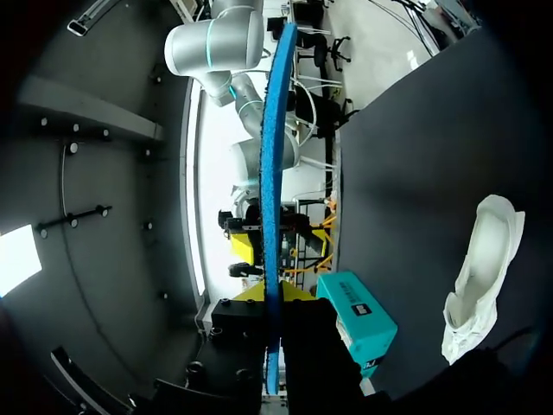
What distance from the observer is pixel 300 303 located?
0.284 feet

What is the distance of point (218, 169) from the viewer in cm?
309.7

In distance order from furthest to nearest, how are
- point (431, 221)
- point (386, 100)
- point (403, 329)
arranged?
point (386, 100) → point (403, 329) → point (431, 221)

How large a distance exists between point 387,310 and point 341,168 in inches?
27.16

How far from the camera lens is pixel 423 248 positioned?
0.320m

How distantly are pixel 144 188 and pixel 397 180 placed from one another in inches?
136.24

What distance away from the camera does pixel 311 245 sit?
0.808 ft

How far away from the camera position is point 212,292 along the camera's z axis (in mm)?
3571

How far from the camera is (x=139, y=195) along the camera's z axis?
2.490m

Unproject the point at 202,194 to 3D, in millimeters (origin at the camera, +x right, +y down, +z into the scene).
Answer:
(-1338, -334, 3196)

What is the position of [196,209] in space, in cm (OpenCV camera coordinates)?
(-146.9, -4.6, 321.5)

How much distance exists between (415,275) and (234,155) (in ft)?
1.751

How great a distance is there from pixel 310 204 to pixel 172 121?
9.658ft

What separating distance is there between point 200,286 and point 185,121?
303.5 centimetres

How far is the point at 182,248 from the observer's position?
3005 mm

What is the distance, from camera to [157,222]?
2857 mm

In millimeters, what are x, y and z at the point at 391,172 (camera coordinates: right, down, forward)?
(349, -118, 455)

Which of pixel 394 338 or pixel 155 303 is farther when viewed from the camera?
pixel 155 303

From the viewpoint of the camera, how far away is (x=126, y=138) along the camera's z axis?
1.850 meters

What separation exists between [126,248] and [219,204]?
185.6 centimetres

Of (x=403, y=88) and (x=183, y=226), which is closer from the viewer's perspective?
(x=403, y=88)

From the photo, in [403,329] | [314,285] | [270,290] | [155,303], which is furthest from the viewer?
[314,285]

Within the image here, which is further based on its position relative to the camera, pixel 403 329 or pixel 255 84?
pixel 255 84
